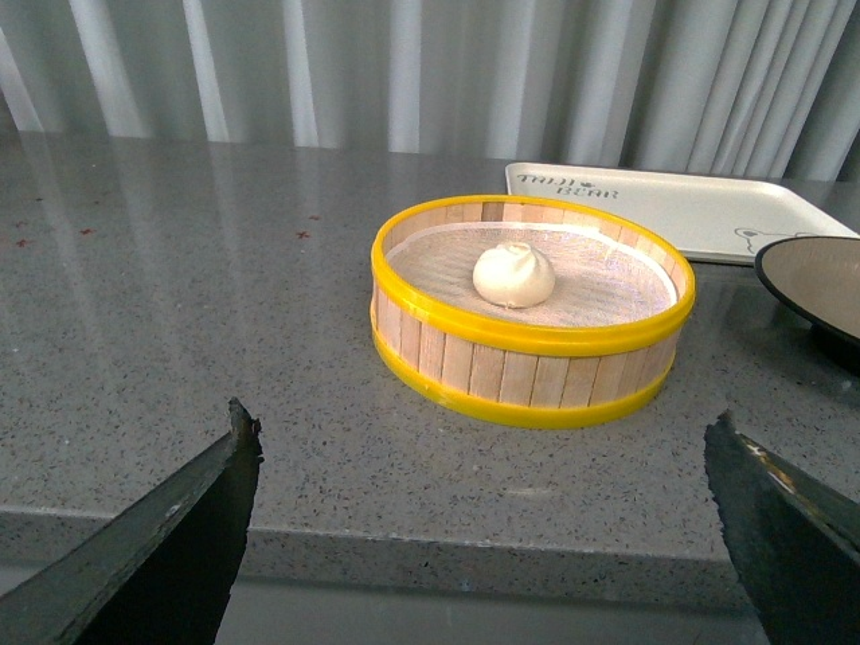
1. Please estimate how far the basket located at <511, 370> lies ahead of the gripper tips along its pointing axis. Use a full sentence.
Counting only the direction the gripper points, the basket located at <511, 370> is ahead of the jaw tips by 166 mm.
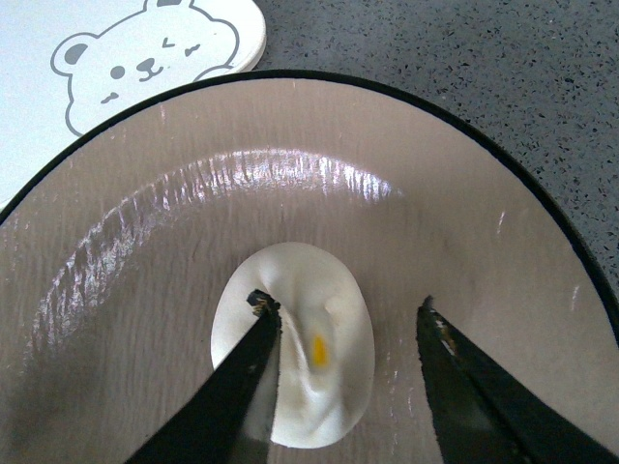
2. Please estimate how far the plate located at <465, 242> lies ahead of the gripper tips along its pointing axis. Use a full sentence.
Counting only the direction the gripper points, the plate located at <465, 242> is ahead of the jaw tips by 32 mm.
